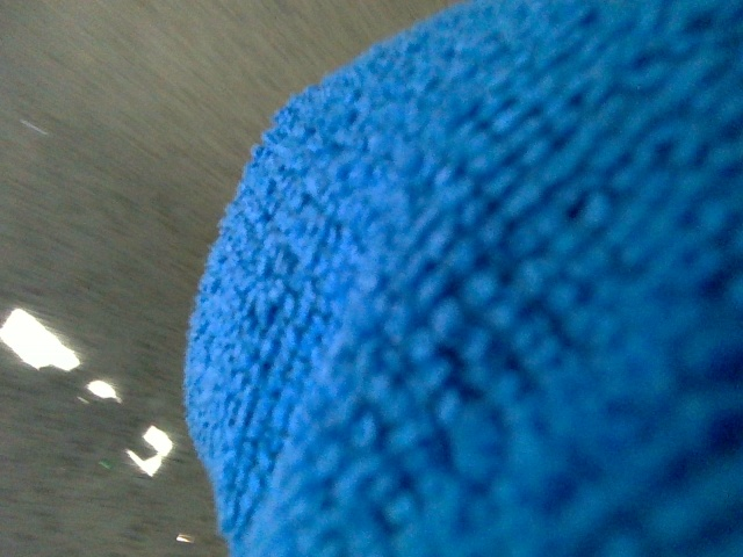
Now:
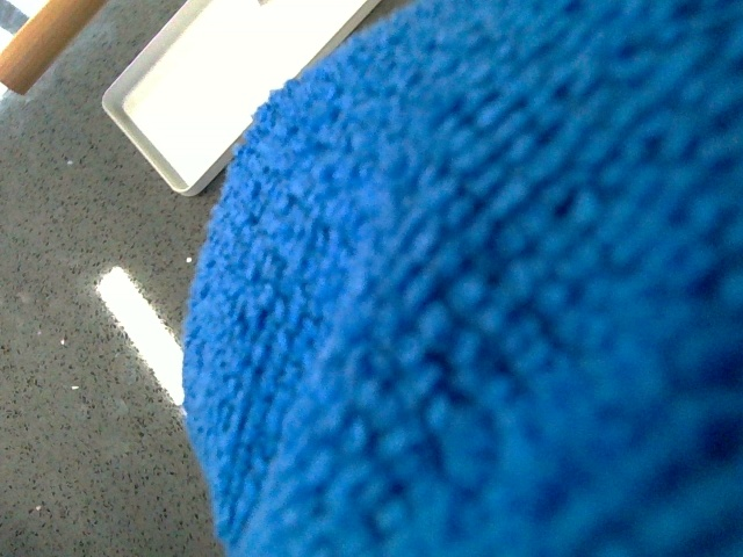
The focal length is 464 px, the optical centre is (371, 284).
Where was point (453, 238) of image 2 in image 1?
moved
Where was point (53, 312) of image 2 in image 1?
out of view
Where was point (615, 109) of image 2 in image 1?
moved
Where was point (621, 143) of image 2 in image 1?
moved
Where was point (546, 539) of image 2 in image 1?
on the gripper
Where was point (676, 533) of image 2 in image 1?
on the gripper
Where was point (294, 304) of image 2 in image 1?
moved
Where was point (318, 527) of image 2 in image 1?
moved
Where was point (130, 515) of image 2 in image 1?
out of view
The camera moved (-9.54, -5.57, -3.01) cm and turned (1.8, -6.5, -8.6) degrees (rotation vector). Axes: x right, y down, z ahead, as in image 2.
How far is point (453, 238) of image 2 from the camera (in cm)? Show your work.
Same point in image 1: it moved, so can't triangulate
Estimated depth ≈ 5.5 cm
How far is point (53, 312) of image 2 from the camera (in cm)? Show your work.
Same point in image 1: out of view, so can't triangulate
Estimated depth ≈ 30.8 cm
